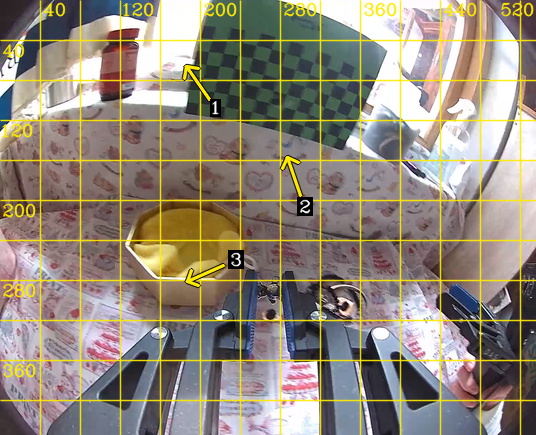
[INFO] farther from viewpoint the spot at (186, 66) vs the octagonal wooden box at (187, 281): spot at (186, 66)
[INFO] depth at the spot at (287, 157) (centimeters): 23.8
